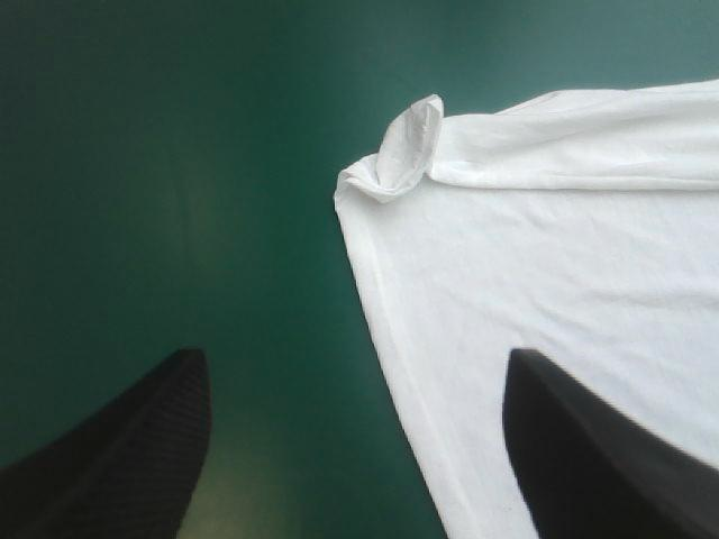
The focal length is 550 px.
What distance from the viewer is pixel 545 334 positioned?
35.2 centimetres

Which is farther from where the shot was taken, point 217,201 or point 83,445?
point 217,201

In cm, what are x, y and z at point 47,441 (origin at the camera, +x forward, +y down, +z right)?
(37.6, 13.4, -20.6)

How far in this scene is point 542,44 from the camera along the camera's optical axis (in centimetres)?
42.5

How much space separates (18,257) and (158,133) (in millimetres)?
142

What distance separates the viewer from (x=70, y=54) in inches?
19.41

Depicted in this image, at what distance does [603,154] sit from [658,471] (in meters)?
0.352

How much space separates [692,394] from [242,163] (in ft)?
1.105

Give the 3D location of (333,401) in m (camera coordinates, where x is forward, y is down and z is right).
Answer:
(0.357, 0.103, -0.014)

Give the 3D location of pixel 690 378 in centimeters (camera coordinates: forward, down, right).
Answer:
(33.1, 8.1, 19.7)

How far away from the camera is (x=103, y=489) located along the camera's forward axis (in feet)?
0.243

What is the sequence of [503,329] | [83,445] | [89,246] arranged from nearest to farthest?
[83,445]
[503,329]
[89,246]

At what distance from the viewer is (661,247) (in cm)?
35.9

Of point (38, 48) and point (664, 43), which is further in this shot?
point (38, 48)

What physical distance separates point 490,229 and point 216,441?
22.9 cm

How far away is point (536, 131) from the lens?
39.9 centimetres

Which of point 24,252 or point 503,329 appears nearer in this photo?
point 503,329

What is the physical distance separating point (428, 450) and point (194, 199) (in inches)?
9.69

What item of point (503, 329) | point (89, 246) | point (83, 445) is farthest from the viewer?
point (89, 246)

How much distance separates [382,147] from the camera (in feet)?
1.340

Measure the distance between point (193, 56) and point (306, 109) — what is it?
4.57 inches

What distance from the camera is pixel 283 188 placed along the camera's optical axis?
41.7cm

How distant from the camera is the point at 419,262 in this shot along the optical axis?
380 mm
